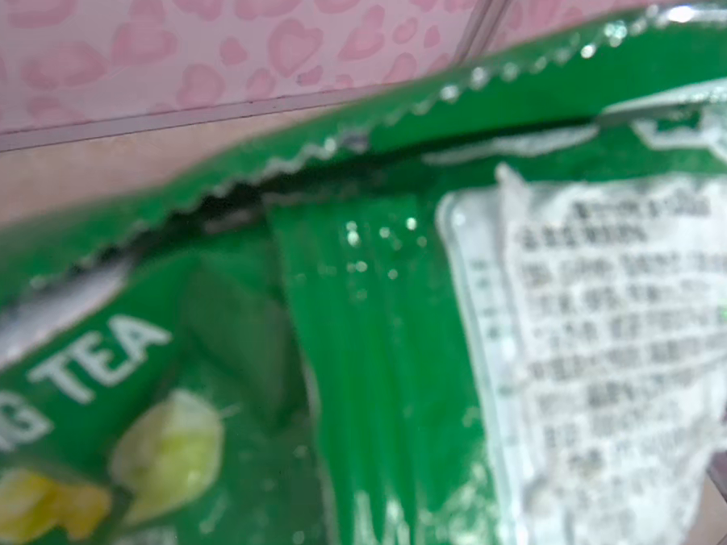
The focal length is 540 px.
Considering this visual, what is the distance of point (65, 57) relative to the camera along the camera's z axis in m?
0.60

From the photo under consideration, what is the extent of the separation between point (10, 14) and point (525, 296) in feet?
2.07

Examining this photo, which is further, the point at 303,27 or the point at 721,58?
the point at 303,27

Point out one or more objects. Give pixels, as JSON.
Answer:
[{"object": "white label", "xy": [628, 344]}]

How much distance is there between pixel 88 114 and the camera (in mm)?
660

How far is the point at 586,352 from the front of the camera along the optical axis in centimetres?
5.4

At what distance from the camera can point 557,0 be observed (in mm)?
746

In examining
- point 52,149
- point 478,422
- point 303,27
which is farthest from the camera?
point 303,27

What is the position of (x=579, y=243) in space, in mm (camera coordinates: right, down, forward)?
(23, -3, 55)

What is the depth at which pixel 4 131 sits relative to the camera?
2.053 feet

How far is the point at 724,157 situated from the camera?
0.193 feet

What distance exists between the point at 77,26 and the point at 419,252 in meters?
0.63

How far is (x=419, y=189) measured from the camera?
0.193 feet

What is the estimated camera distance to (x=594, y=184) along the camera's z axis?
0.06 metres

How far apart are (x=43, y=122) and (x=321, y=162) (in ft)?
2.24

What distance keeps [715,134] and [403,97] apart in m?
0.04

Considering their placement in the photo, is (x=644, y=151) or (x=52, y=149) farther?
(x=52, y=149)

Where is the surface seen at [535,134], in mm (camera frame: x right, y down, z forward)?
(19, -14, 60)
